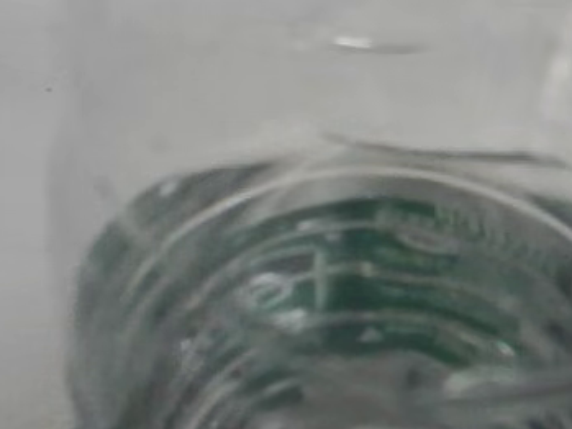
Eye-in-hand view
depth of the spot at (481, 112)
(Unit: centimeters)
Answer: 32
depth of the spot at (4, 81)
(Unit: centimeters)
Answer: 34
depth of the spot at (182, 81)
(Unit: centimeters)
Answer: 33
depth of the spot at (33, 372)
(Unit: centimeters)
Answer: 20
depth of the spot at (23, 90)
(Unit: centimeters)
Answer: 33
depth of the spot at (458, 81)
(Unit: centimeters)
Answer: 34
